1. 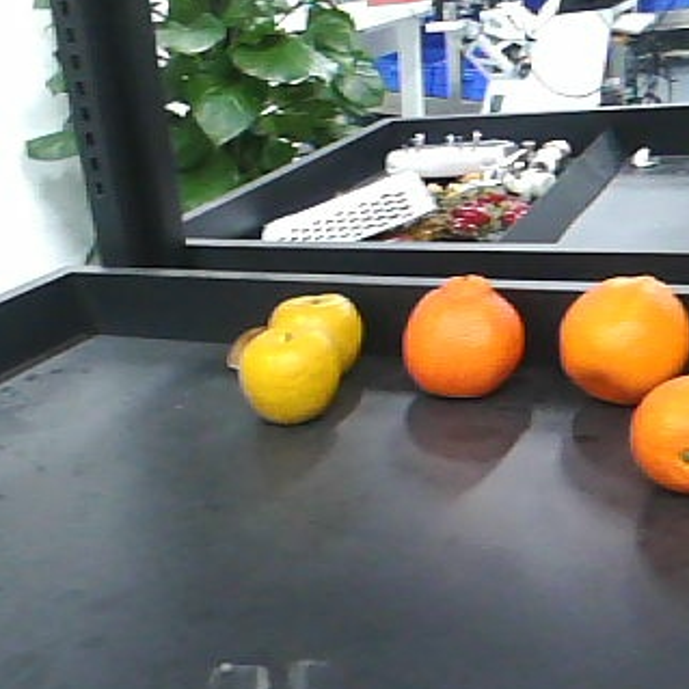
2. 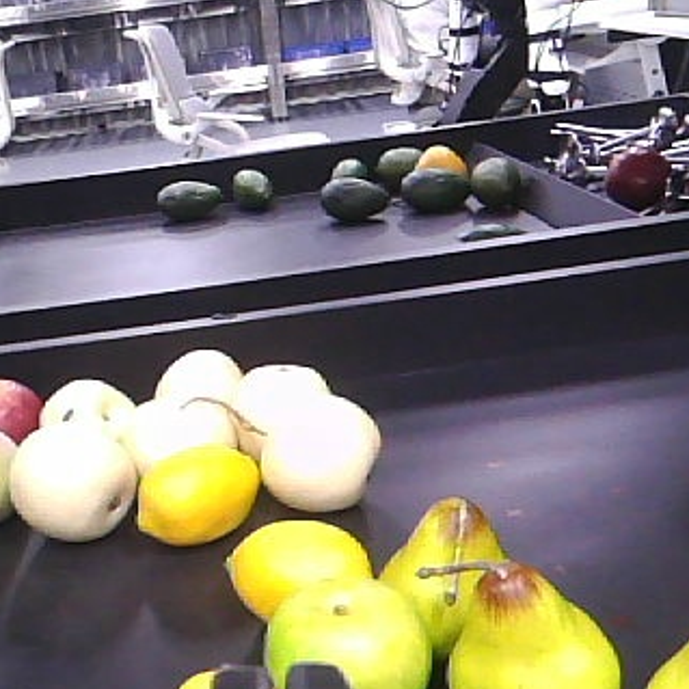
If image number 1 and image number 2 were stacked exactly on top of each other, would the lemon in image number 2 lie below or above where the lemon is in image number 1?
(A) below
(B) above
A
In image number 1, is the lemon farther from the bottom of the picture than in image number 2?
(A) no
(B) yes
B
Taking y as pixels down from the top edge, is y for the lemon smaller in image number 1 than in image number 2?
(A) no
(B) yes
B
